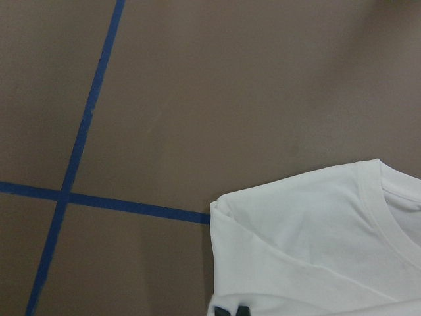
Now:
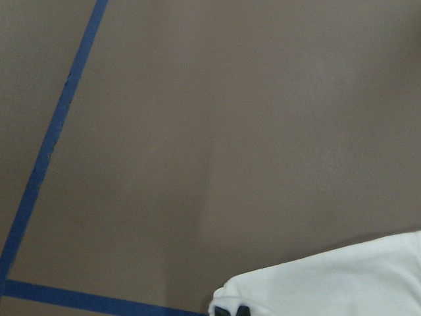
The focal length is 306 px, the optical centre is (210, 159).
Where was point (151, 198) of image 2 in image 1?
[165, 140]
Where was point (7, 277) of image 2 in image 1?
[70, 191]
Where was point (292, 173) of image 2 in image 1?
[266, 123]
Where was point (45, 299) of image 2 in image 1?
[96, 205]
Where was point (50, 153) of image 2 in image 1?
[92, 109]
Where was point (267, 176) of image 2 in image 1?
[248, 125]
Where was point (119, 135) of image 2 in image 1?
[141, 97]
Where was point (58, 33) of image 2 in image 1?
[91, 22]
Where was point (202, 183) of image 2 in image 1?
[201, 129]
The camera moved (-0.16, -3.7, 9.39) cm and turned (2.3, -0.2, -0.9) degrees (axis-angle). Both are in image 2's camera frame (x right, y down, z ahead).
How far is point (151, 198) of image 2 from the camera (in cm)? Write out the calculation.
Same point in image 1: (165, 140)
Lens distortion: small
With the camera's turn undone = (165, 140) rotated by (-2.3, 0.2, 0.9) degrees = (166, 152)
Shift in y = 152 − 198 = -46 px
Pixels from centre = 152 − 159 = -7 px
Depth = (focal length × move down − pixels from centre × move ahead) / shift = (306 × (-3.7) − (-7) × 9.39) / (-46) = (-1132.2 − (-65.73)) / (-46) = -1066.47 / (-46) = 23.2 cm
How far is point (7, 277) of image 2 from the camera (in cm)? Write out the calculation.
Same point in image 1: (70, 191)
Lens distortion: small
With the camera's turn undone = (70, 191) rotated by (-2.3, 0.2, 0.9) degrees = (70, 201)
Shift in y = 201 − 277 = -76 px
Pixels from centre = 201 − 159 = 42 px
Depth = (focal length × move down − pixels from centre × move ahead) / shift = (306 × (-3.7) − 42 × 9.39) / (-76) = (-1132.2 − 394.38) / (-76) = -1526.58 / (-76) = 20.1 cm
